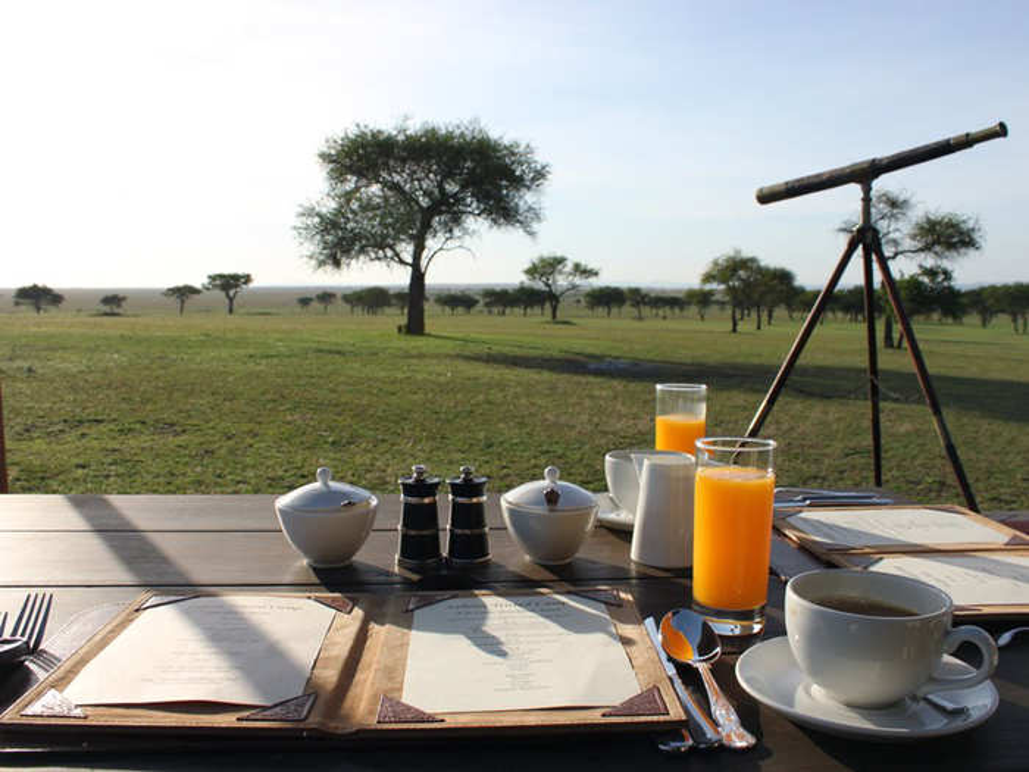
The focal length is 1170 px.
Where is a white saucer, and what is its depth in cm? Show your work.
Location: (863, 722)
Edges: (737, 678), (992, 713)
Size in pixels = √((992 − 737)² + (713 − 678)²) = 257 px
True size ≈ 15.0 cm
Distance = focal length × true size ÷ size in pixels = 1170 × 15.0 ÷ 257 = 68.3 cm
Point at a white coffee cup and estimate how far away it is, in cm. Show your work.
Location: (876, 637)
Edges: (787, 618), (995, 663)
Size in pixels = √((995 − 787)² + (663 − 618)²) = 213 px
True size ≈ 12.3 cm
Distance = focal length × true size ÷ size in pixels = 1170 × 12.3 ÷ 213 = 67.6 cm
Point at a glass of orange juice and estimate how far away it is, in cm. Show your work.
Location: (732, 531)
Edges: (731, 634), (735, 437)
Size in pixels = √((735 − 731)² + (634 − 437)²) = 197 px
True size ≈ 13.8 cm
Distance = focal length × true size ÷ size in pixels = 1170 × 13.8 ÷ 197 = 82.0 cm
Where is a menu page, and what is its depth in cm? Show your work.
Location: (209, 652)
Edges: (65, 690), (327, 631)
Size in pixels = √((327 − 65)² + (690 − 631)²) = 269 px
True size ≈ 16.9 cm
Distance = focal length × true size ÷ size in pixels = 1170 × 16.9 ÷ 269 = 73.5 cm
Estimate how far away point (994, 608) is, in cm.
83.3
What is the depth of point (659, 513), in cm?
95.1
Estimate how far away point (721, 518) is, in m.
0.83
